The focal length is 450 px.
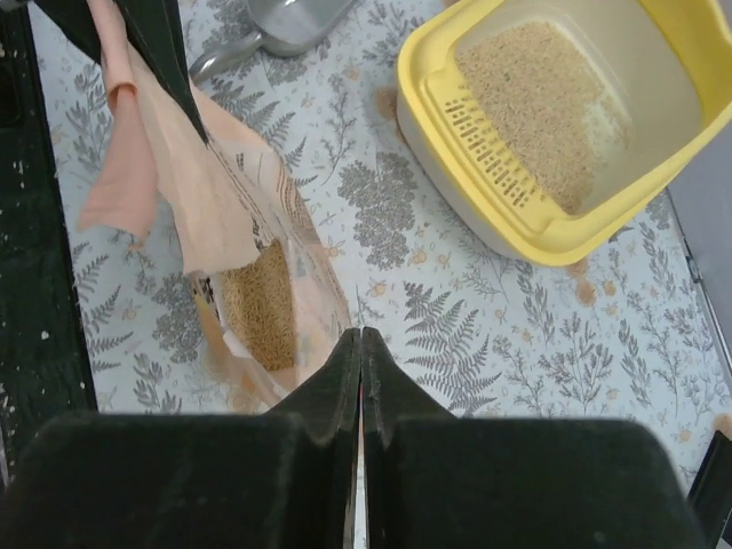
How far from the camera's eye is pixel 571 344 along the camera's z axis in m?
0.517

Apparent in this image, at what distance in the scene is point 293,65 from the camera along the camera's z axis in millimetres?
480

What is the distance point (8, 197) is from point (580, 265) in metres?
0.592

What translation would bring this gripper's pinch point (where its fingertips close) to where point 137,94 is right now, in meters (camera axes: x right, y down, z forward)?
(-0.076, -0.081, 0.001)

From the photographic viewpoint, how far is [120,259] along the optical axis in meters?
0.398

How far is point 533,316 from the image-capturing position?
1.671ft

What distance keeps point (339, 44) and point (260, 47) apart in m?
0.089

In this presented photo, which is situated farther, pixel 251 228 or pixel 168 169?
pixel 251 228

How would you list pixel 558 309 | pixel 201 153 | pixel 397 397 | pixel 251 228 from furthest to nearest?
pixel 558 309
pixel 251 228
pixel 201 153
pixel 397 397

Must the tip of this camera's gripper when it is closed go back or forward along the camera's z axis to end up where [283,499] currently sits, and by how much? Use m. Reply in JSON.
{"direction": "back", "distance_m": 0.114}

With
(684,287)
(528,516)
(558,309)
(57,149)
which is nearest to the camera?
(528,516)

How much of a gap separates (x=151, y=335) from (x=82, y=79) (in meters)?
0.250

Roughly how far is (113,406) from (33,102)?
28.3 centimetres

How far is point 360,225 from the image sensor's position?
469 millimetres

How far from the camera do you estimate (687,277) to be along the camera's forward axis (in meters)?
0.589

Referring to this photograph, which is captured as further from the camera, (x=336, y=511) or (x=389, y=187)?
(x=389, y=187)

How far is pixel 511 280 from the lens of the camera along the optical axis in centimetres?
51.0

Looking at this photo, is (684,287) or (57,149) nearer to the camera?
(57,149)

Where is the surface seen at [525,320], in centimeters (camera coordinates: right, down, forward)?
(17.9, 4.6, 50.5)

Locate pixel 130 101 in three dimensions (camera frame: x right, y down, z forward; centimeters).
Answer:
(-7.7, -5.9, 14.6)

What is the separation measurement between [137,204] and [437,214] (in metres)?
0.398

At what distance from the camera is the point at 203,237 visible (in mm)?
175

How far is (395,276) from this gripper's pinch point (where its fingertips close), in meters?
0.323

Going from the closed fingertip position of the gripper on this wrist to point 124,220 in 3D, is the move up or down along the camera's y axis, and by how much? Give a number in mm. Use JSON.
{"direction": "up", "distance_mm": 36}

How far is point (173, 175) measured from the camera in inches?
6.46

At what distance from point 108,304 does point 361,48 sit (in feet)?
1.242

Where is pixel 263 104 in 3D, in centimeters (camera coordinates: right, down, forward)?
(-10.6, -18.0, 46.2)
